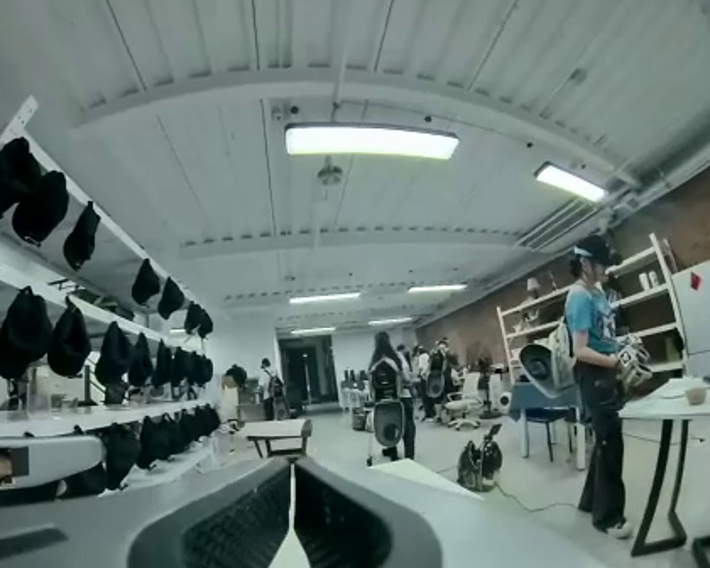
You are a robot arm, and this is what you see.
Looking at the spot at (445, 303) and the spot at (316, 288), the one further back is the spot at (445, 303).
In this photo, of the spot at (406, 156) and the spot at (340, 244), the more distant one is the spot at (340, 244).
A string stretched from the spot at (316, 288) to the spot at (445, 303) would measure 2.87 m.
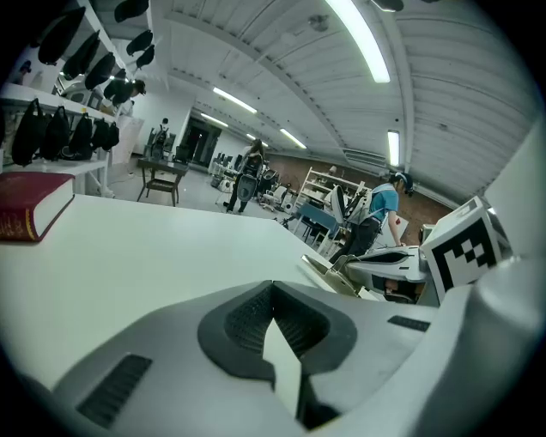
Looking at the spot at (269, 275) and the spot at (300, 216), the one further back is the spot at (300, 216).
In this photo, of the spot at (330, 234) and the spot at (315, 157), the more distant one is the spot at (315, 157).
A string stretched from the spot at (269, 275) to the spot at (227, 191) would measure 4.25 m.
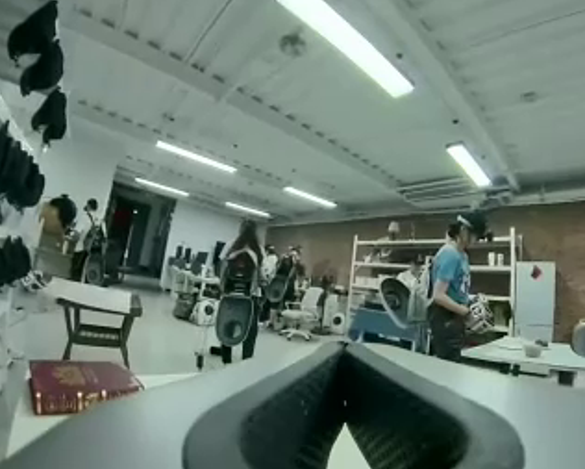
Looking at the spot at (328, 50) and the spot at (361, 165), the one further back is the spot at (361, 165).
In this photo, of the spot at (117, 275) and the spot at (535, 110), the more distant one is the spot at (117, 275).
A string stretched from the spot at (117, 275) to the spot at (328, 50) would measure 5.18 m.
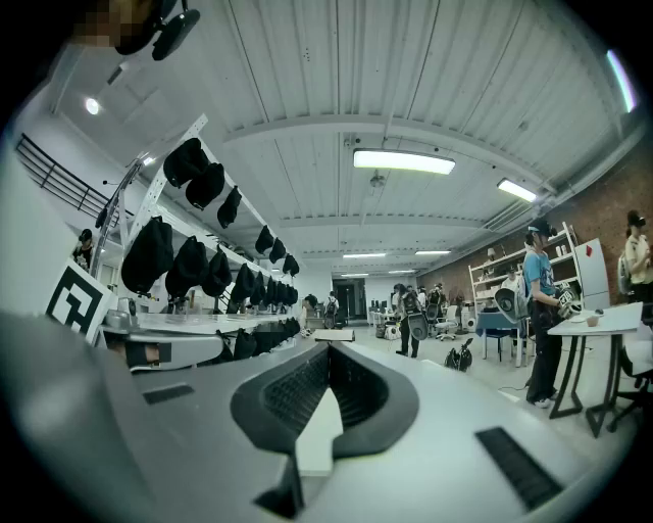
Looking at the spot at (313, 147) and the spot at (405, 209), the one further back is the spot at (405, 209).
In this photo, of the spot at (260, 132) and the spot at (390, 185), the more distant one is the spot at (390, 185).
A string stretched from the spot at (260, 132) to the spot at (348, 149) would measure 1.03 m.
